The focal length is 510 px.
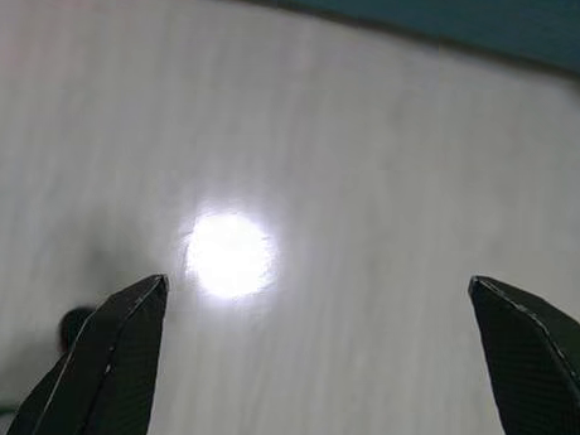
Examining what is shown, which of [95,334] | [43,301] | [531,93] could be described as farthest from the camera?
[531,93]

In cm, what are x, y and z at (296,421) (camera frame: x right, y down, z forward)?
(0.9, 28.0, 69.9)

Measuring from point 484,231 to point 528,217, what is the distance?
0.097m

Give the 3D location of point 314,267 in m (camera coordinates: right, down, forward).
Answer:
(0.035, 0.071, 0.726)

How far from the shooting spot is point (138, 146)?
66.7cm

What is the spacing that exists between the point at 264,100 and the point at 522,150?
1.487 feet

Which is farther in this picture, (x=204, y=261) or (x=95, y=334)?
(x=204, y=261)

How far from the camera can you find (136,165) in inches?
26.21

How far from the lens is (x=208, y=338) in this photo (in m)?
0.680

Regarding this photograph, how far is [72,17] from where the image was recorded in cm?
65.0

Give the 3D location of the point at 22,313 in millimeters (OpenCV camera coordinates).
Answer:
(-331, 118, 621)

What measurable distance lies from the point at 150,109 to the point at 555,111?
0.684 m

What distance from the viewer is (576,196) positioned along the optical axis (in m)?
0.894

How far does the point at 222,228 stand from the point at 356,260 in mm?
200

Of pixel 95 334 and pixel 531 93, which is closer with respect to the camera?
pixel 95 334

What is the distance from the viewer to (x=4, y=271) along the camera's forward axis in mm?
618

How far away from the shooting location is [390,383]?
29.30 inches

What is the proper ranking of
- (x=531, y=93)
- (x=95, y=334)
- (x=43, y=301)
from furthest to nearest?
(x=531, y=93) → (x=43, y=301) → (x=95, y=334)

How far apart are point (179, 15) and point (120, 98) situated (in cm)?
13.9

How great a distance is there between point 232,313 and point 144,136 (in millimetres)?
262

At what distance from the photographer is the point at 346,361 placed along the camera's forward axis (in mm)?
732

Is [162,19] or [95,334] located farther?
[162,19]

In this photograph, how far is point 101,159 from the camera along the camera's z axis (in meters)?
0.654
